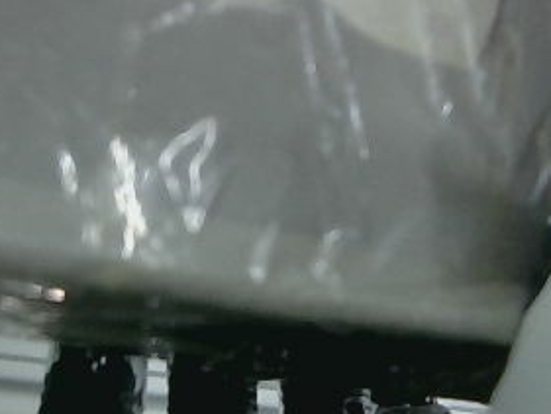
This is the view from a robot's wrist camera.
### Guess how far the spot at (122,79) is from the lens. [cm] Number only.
13.9

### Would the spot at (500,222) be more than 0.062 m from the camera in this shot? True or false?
True.

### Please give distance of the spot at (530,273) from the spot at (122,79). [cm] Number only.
7.3

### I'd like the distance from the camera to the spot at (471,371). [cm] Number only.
17.4

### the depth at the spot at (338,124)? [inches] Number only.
5.7

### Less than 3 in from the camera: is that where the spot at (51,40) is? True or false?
False.

